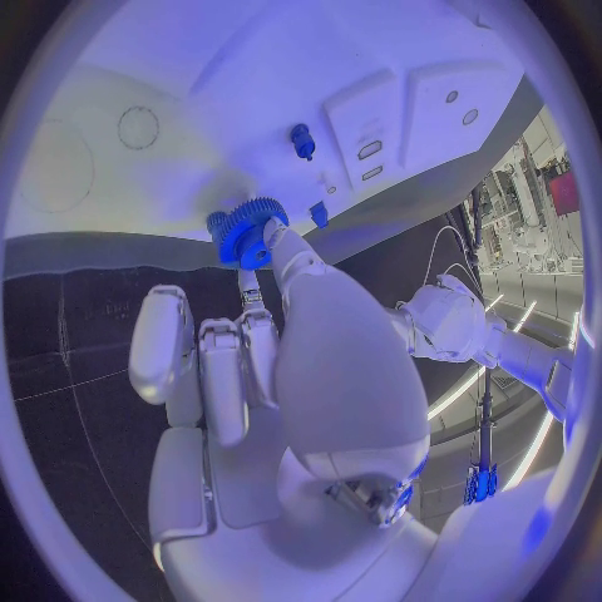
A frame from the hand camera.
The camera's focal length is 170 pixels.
What distance is the spot at pixel <167, 210> from the camera at? Round it. Say it as you would aloud. Eleven centimetres.
What's the length of the vector from the spot at pixel <167, 210> to the spot at pixel <403, 131>? Round it. Say it as you would aloud. Twenty-one centimetres.
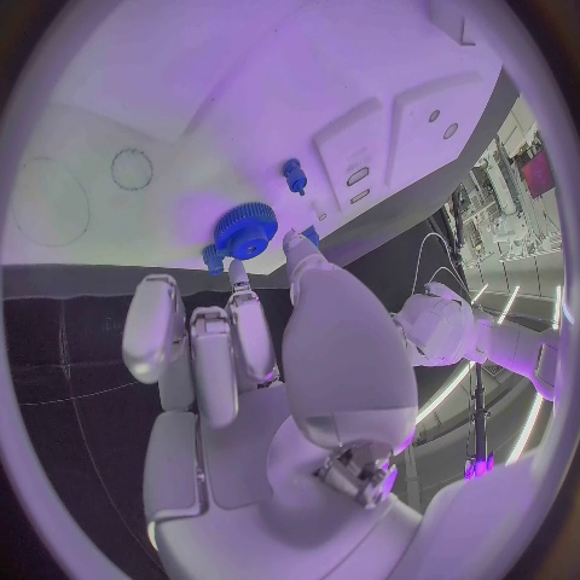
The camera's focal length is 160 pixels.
What distance is the gear at <245, 231> from the camera at? Round it. Say it as you would aloud. Thirteen centimetres.
What's the length of the vector from the spot at pixel <381, 149> to the gear at <245, 231>? Round it. Say it as you would aloud. Thirteen centimetres.
